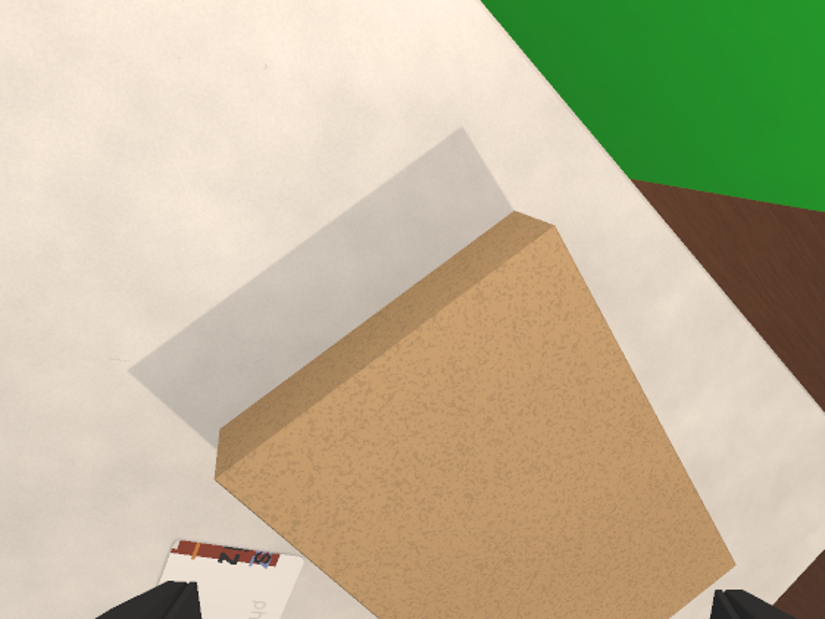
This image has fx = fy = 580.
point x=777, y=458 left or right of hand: right
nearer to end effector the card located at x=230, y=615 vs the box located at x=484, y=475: the box
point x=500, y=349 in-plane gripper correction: right by 1.4 cm, up by 1.3 cm
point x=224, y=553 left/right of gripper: left
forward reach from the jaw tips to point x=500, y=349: 11.6 cm
